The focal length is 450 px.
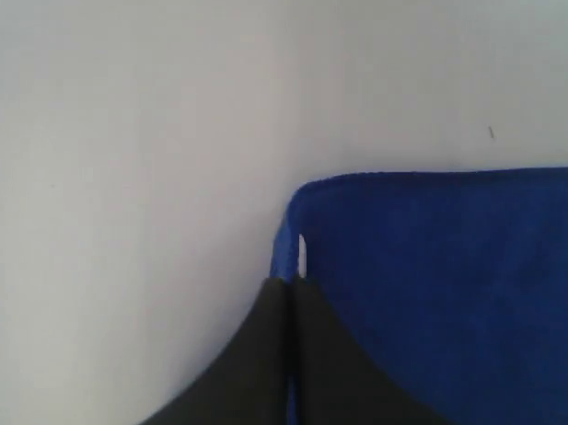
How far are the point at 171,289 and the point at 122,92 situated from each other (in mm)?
87

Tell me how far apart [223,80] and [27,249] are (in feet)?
0.353

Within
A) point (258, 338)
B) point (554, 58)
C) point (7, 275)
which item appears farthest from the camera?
point (554, 58)

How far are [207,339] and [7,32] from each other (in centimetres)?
15.2

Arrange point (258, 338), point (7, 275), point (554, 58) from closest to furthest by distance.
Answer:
point (258, 338) < point (7, 275) < point (554, 58)

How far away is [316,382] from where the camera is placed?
0.240 ft

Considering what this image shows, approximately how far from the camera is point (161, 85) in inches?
7.67

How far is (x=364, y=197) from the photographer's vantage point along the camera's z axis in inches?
7.91

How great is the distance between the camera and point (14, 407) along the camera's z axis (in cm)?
18.6

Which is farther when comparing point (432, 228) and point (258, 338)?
point (432, 228)

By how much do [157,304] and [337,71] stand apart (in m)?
0.131

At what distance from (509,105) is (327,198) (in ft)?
0.339

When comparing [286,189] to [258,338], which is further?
[286,189]

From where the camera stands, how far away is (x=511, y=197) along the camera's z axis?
8.10 inches

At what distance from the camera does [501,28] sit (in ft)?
0.718

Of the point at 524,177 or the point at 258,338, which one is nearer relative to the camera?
the point at 258,338

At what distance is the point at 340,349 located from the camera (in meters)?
0.083

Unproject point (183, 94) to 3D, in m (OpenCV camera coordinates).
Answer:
(-0.044, -0.052, 0.196)

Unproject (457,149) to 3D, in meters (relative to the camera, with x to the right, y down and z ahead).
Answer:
(0.083, -0.030, 0.217)

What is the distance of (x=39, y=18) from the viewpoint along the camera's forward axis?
18.6cm

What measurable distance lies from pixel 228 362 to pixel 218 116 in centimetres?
14.0

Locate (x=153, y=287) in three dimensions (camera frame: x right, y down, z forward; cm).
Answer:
(-5.6, 3.2, 19.5)

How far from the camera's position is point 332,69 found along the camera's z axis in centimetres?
20.7
